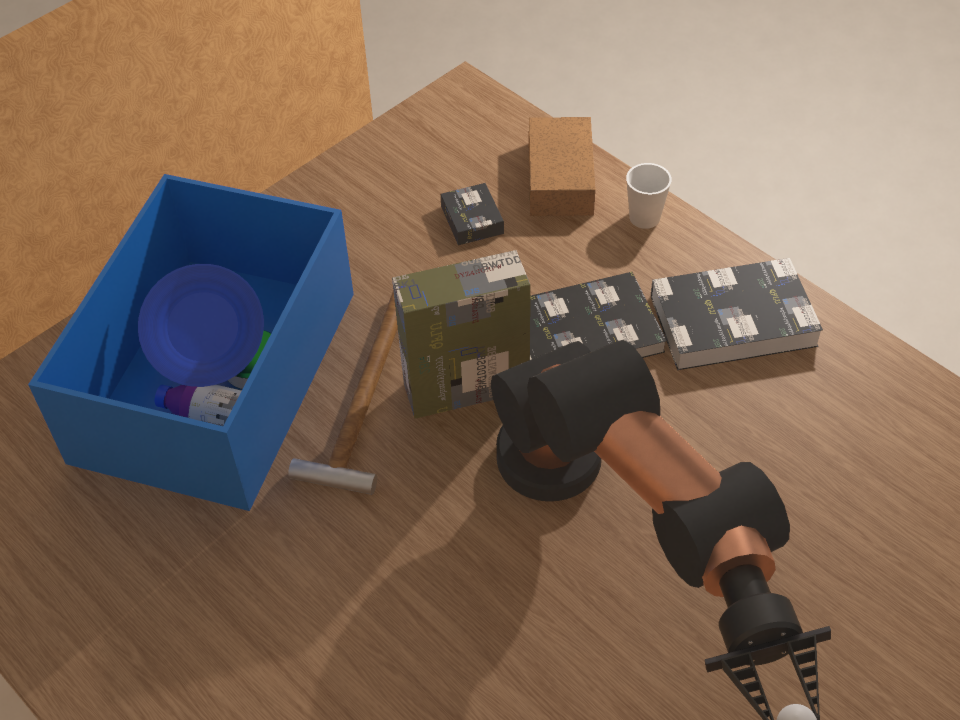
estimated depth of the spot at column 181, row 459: 5.4 feet
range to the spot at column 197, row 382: 5.7 feet
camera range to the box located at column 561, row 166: 6.5 feet
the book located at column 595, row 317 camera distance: 6.0 feet
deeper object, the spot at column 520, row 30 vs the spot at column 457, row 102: The spot at column 520, row 30
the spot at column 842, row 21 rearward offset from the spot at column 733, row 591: 6.1 feet
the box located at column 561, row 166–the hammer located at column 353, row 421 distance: 1.7 feet
